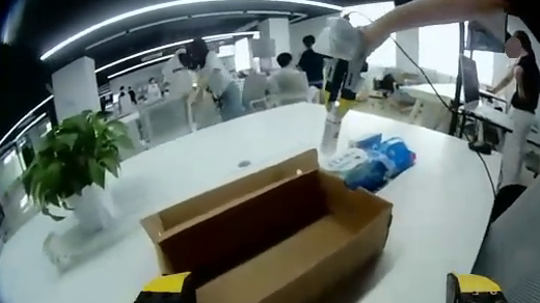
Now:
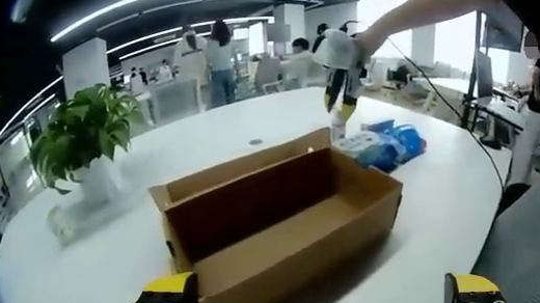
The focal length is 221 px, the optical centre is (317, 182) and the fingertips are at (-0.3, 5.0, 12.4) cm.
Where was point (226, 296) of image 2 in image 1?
out of view
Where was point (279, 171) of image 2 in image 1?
[269, 196]
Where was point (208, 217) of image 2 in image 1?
[201, 247]
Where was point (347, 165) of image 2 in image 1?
[336, 187]
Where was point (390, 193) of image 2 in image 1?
[381, 214]
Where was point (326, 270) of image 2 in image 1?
[321, 293]
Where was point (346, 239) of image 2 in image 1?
[339, 262]
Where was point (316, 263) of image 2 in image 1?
[311, 288]
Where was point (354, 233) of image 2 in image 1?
[347, 257]
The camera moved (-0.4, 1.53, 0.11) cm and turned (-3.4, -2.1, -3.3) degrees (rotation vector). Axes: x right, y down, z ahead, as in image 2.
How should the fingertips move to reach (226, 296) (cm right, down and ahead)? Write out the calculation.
Match in image 1: out of view, so can't triangulate
Depth by eye ≈ 16.3 cm
Right of the camera ≈ -8.0 cm
Down from the camera ≈ 10.0 cm
Offset = (right, down, depth) - fingertips = (-8.0, 10.0, 16.3) - (-0.3, 5.0, 12.4) = (-7.7, 5.0, 3.9) cm
Between the fingers? no
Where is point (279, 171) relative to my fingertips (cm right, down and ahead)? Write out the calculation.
Match in image 1: (269, 196)
Lens distortion: small
With the camera's turn undone = (269, 196) rotated by (3.4, 2.1, 3.3) degrees = (277, 180)
Parallax in y = 180 - 171 = 9 px, too small to triangulate
Depth by eye ≈ 33.2 cm
Right of the camera = (x - centre x) * depth / focal length = (279 - 317) * 33.2 / 221 = -5.7 cm
Down from the camera = (y - centre y) * depth / focal length = (171 - 182) * 33.2 / 221 = -1.7 cm
Offset = (right, down, depth) - fingertips = (-5.7, -1.7, 33.2) - (-0.3, 5.0, 12.4) = (-5.4, -6.7, 20.8) cm
Between the fingers? no
